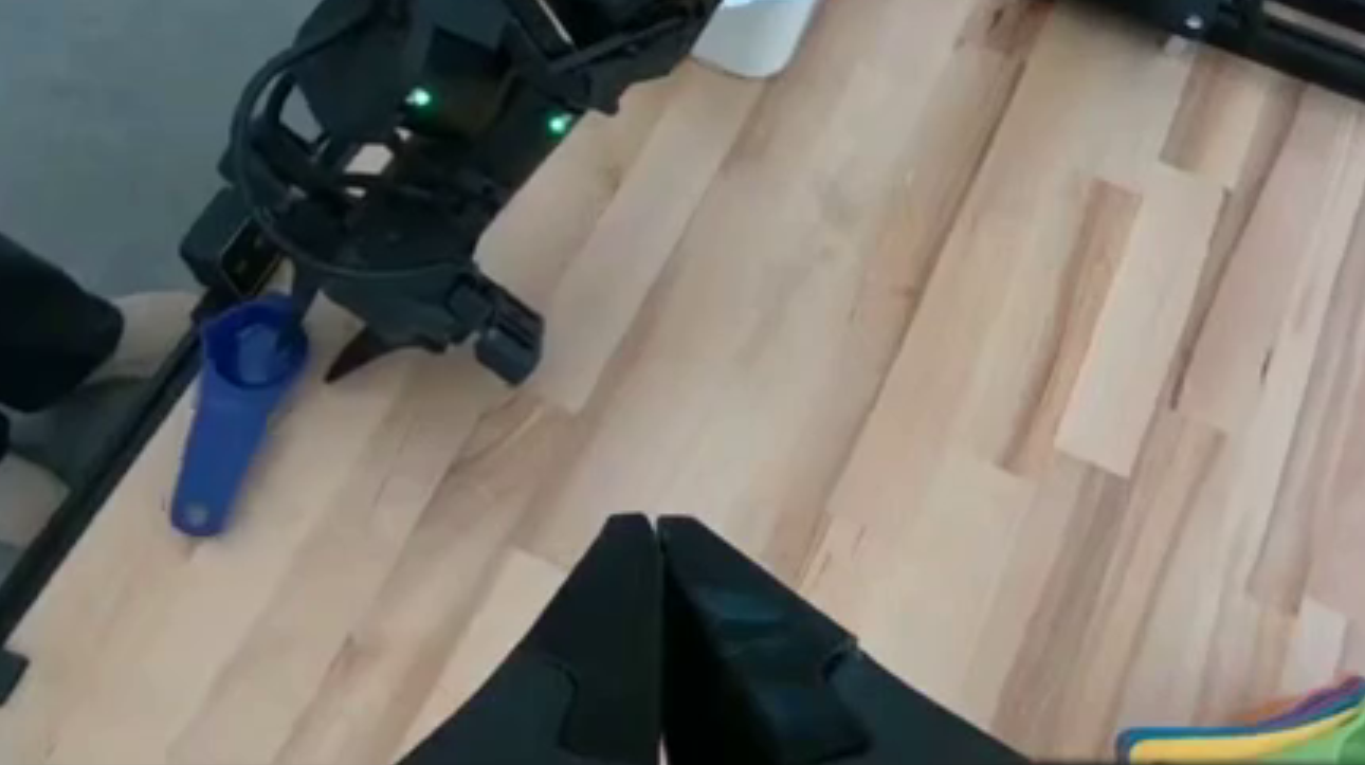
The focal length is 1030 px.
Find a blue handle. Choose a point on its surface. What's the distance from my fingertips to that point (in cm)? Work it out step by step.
Where the fingertips would meet: at (662, 554), depth ≈ 10.9 cm
Blue handle: at (258, 344), depth ≈ 54.1 cm
Ahead = object depth - fingertip depth = 54.1 - 10.9 = 43.2 cm
Right of the fingertips ≈ -17.0 cm
Down from the fingertips ≈ -3.7 cm
Distance = sqrt(ahead^2 + right^2 + down^2) = sqrt(43.2^2 + (-17.0)^2 + (-3.7)^2) = 46.6 cm
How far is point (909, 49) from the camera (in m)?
0.649
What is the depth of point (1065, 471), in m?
0.543
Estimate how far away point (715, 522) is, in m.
0.533
